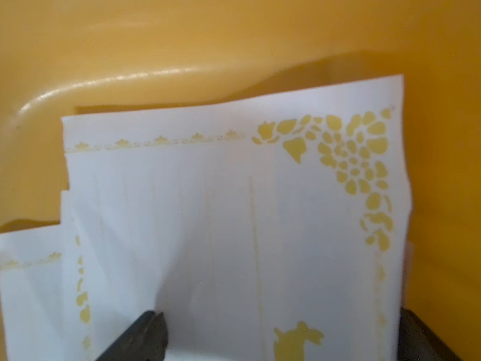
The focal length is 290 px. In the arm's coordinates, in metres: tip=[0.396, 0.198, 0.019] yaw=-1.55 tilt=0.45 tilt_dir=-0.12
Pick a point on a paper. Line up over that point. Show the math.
Paper: pixel (238, 208)
Where the gripper would land: (280, 325)
Offset right in the image ≈ -0.014 m
Offset up in the image ≈ 0.036 m
Image right, in the arm's axes = (cos(yaw), sin(yaw)) = (cos(-1.55), sin(-1.55)) = (0.021, -1.000)
Image up, in the arm's axes = (-sin(yaw), cos(yaw)) = (1.000, 0.021)
Move = offset right × image right + offset up × image up = -0.014 × (0.021, -1.000) + 0.036 × (1.000, 0.021) = (0.036, 0.015) m
New position = tip + move = (0.396, 0.198) + (0.036, 0.015) = (0.432, 0.213) m
Distance to move = √(0.036² + 0.015²) = 0.039 m
Lined up before the move (within 0.02 m)? 0.039 ≥ 0.02, so no
